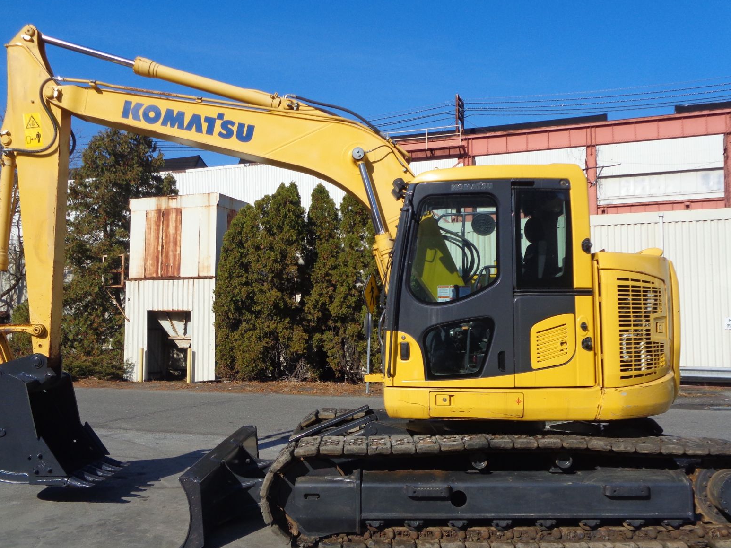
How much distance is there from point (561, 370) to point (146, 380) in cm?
1526

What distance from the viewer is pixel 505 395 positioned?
4.63 m

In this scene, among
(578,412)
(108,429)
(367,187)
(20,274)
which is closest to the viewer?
(578,412)

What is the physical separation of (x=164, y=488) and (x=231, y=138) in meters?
3.52

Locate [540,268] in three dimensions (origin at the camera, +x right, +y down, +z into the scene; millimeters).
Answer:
(1279, -38, 4740)

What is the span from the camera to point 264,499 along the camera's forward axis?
4609mm

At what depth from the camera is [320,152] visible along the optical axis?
19.1 feet

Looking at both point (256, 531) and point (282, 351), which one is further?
point (282, 351)

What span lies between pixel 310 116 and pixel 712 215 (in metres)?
13.5

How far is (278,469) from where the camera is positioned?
463 centimetres

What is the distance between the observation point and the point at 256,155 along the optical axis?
591cm

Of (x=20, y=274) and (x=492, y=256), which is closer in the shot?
(x=492, y=256)

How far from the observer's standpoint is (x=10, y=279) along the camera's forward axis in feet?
71.2

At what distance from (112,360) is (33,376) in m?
13.4

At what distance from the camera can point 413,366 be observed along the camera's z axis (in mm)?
4715

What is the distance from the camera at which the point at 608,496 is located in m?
4.53

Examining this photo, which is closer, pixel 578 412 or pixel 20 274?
pixel 578 412

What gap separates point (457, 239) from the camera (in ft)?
16.0

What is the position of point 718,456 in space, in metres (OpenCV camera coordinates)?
(2.60, 1.34, 4.75)

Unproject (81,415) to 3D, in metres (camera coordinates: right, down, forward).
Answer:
(-4.94, 2.46, 11.29)

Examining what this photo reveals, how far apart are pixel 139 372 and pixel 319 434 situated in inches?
536

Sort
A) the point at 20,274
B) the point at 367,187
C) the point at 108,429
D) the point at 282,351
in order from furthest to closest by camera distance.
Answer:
the point at 20,274
the point at 282,351
the point at 108,429
the point at 367,187

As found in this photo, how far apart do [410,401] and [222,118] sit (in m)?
3.13
